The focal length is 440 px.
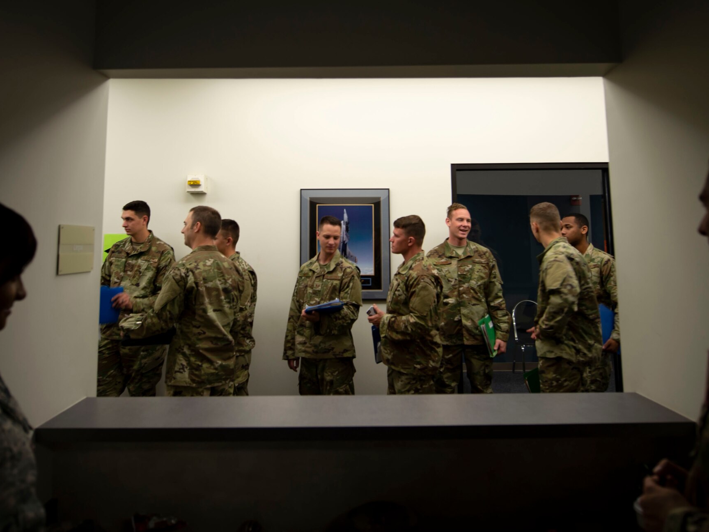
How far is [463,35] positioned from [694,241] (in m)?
1.07

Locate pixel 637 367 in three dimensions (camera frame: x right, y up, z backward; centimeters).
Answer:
(113, -41, -173)

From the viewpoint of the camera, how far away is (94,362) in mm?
1896

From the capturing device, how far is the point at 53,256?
1579mm

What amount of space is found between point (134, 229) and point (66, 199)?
7.30 feet

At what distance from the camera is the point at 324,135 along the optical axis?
421 centimetres

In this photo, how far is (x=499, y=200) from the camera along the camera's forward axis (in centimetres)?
494

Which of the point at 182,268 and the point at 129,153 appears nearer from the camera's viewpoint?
the point at 182,268

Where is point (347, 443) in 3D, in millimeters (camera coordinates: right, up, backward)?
(-24, -595, -1489)

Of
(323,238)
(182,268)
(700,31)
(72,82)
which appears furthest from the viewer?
(323,238)

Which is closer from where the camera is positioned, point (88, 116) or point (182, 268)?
point (88, 116)

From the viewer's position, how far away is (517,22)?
165cm

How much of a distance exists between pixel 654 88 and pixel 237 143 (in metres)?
3.49

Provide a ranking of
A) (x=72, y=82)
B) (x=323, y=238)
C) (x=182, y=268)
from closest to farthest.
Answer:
(x=72, y=82) → (x=182, y=268) → (x=323, y=238)

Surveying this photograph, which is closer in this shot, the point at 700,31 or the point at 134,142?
the point at 700,31

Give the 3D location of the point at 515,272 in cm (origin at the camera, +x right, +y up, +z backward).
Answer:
(185, -8, -504)

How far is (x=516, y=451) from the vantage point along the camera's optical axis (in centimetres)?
148

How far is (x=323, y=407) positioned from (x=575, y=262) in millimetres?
2054

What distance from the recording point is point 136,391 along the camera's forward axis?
3.72 m

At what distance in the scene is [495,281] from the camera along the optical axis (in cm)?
368

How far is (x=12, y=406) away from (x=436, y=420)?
110 centimetres

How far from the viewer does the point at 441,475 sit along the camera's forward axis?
4.87 feet

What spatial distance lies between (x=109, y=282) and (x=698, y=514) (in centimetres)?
405
